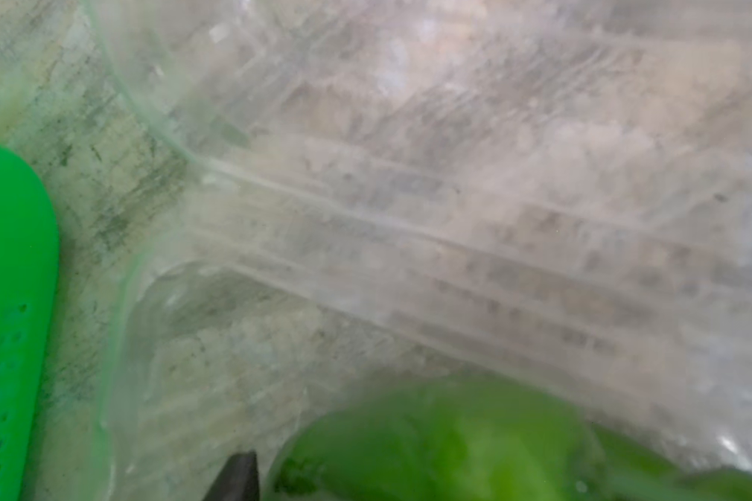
Suppose the picture is shown in a mirror. Does the container near 642,135 then appear on the left?
yes
Which border of the image, left or right, is farther from the container near 642,135?
left
